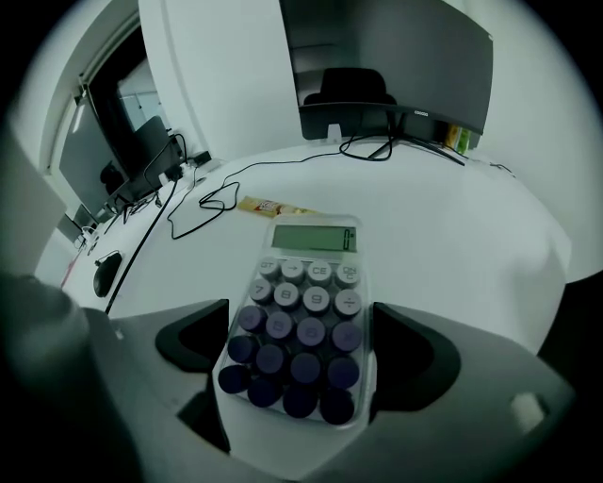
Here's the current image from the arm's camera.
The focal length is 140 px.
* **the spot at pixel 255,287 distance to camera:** 0.093 m
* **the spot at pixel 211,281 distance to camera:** 0.137 m
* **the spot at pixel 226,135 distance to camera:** 0.419 m
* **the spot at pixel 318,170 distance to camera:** 0.270 m
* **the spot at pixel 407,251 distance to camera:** 0.130 m
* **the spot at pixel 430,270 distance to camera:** 0.112 m
